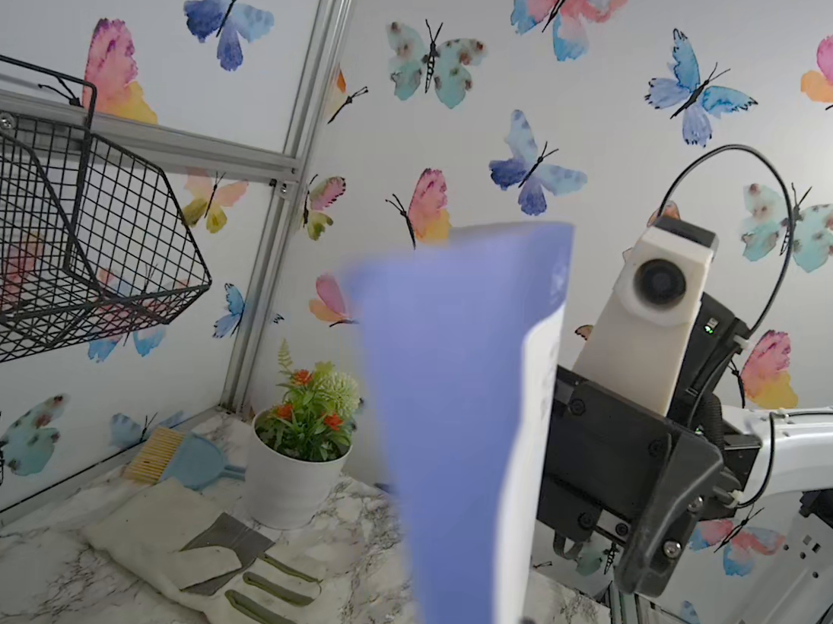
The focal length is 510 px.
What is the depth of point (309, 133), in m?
0.778
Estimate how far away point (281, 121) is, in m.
0.742
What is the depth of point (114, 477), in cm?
64.0
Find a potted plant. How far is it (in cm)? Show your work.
Location: (306, 429)
Opposite edges: (253, 425), (345, 458)
Size in the image = sqrt((345 - 253)**2 + (458 - 425)**2) = 98 px
Physical size ~ 12.4 cm
Depth = focal length * physical size / size in the image = 510 * 12.4 / 98 = 64.5 cm
